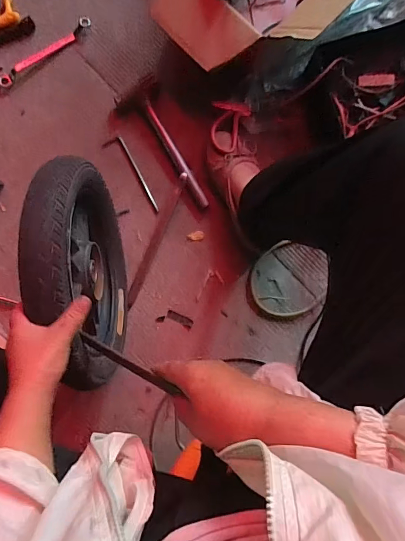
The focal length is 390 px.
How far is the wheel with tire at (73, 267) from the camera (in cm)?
59.3
